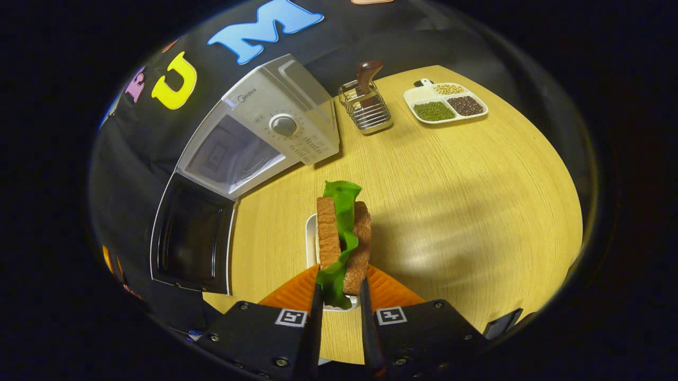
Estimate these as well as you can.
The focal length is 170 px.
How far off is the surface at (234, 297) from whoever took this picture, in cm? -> 33.2 centimetres
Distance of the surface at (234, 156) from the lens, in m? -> 0.355 metres
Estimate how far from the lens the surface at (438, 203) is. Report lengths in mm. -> 199 millimetres
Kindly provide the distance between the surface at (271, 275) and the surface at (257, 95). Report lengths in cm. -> 37.8 centimetres
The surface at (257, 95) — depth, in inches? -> 7.2 inches
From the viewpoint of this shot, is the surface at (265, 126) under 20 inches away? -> yes
